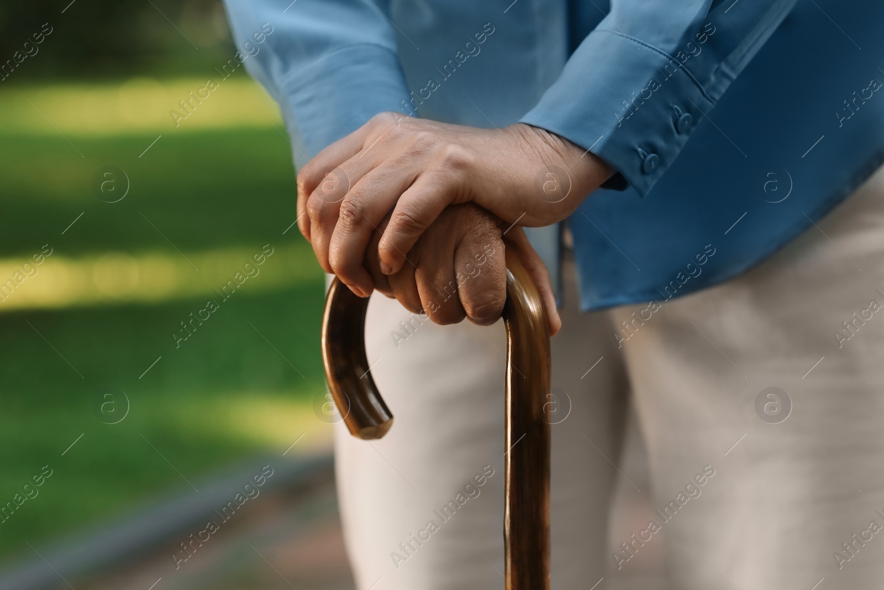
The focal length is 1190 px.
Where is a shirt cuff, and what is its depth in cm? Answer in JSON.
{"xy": [624, 106], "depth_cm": 59.5}
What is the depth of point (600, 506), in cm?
78.1
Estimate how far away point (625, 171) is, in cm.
60.3
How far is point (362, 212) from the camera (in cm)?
57.7
